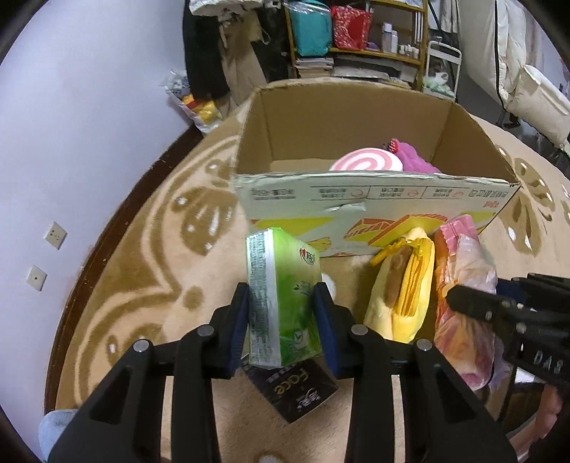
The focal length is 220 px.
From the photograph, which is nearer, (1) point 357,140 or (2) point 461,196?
(2) point 461,196

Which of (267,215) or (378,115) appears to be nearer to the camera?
(267,215)

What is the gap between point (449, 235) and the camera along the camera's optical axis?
14.6 centimetres

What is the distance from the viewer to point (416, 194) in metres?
0.123

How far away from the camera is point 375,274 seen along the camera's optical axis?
19.2 cm

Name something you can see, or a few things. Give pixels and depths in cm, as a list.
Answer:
- beige patterned rug (160, 271): 22.8 cm
- open cardboard box (356, 199): 13.1 cm
- green tissue pack (281, 296): 10.4 cm
- purple plush (413, 160): 20.8 cm
- pink swirl plush (367, 164): 18.8 cm

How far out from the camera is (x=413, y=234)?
0.506 ft

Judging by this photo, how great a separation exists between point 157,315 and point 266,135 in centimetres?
23.8

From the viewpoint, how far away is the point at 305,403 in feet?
0.393

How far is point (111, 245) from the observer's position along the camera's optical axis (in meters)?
0.811

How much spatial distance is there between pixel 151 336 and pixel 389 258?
24.0cm

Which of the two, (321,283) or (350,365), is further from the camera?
(321,283)

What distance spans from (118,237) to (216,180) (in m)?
0.894

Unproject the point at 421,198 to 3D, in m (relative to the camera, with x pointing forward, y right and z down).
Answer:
(0.127, 0.095, -0.023)

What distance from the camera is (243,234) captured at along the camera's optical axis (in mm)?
232

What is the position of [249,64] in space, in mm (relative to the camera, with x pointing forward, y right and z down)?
(857, -166, -840)

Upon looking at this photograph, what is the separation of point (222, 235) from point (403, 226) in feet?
0.598

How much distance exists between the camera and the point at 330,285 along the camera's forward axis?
0.191 metres
